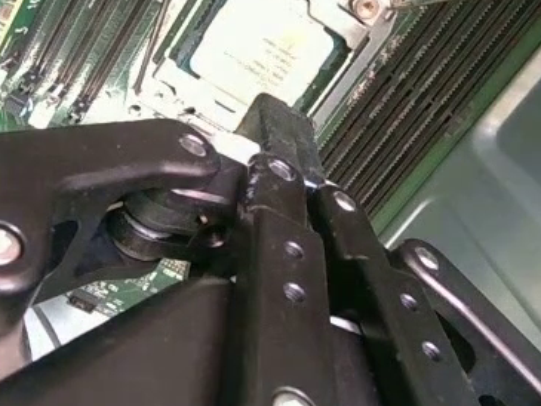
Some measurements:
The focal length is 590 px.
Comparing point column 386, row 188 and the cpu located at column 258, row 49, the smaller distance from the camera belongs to the cpu located at column 258, row 49.
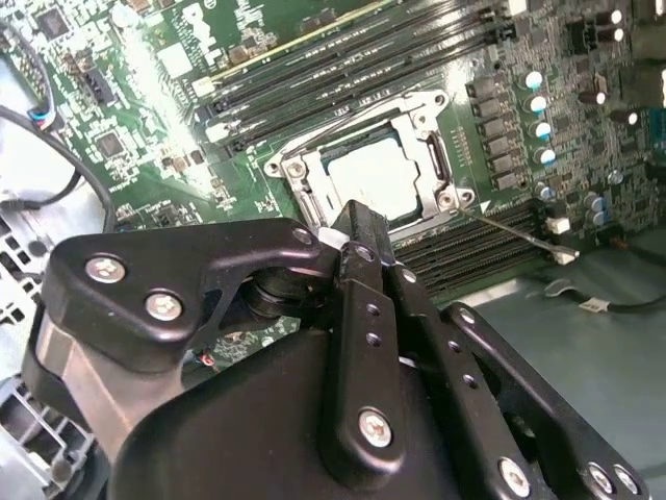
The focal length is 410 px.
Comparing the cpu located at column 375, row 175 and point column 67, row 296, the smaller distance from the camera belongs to point column 67, row 296.
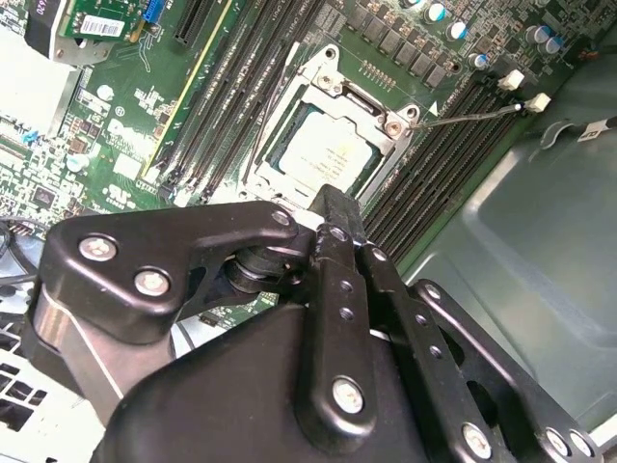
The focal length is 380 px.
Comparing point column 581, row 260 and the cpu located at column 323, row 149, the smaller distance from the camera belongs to point column 581, row 260.
